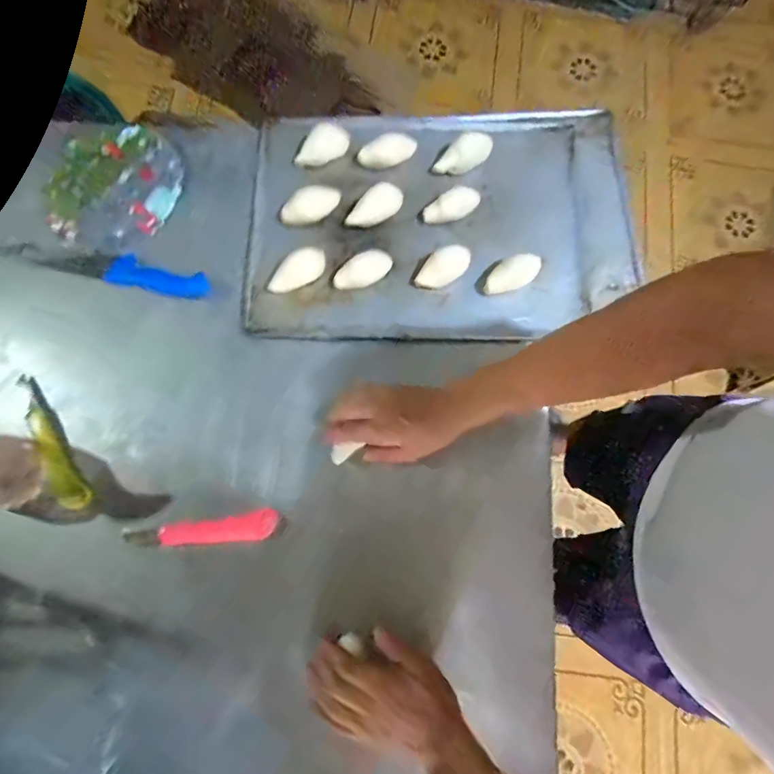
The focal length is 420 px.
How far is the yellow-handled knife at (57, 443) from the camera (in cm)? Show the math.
Edges: (20, 376), (84, 510)
Physical size across the line of sight ≈ 18.2 cm
Size in pixels = sqrt((84 - 20)^2 + (510 - 376)^2) = 148 px
Depth = focal length * physical size / size in pixels = 420 * 18.2 / 148 = 51.6 cm
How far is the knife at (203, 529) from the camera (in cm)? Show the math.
Edges: (129, 542), (283, 517)
Physical size across the line of sight ≈ 18.7 cm
Size in pixels = sqrt((283 - 129)^2 + (542 - 517)^2) = 156 px
Depth = focal length * physical size / size in pixels = 420 * 18.7 / 156 = 50.3 cm
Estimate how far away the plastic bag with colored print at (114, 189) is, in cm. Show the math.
Edges: (42, 188), (184, 188)
Physical size across the line of sight ≈ 19.1 cm
Size in pixels = 184 - 42 = 142 px
Depth = focal length * physical size / size in pixels = 420 * 19.1 / 142 = 56.5 cm
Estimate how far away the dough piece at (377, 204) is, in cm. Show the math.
Edges: (348, 227), (394, 185)
Physical size across the line of sight ≈ 8.2 cm
Size in pixels = sqrt((394 - 348)^2 + (227 - 185)^2) = 62 px
Depth = focal length * physical size / size in pixels = 420 * 8.2 / 62 = 55.5 cm
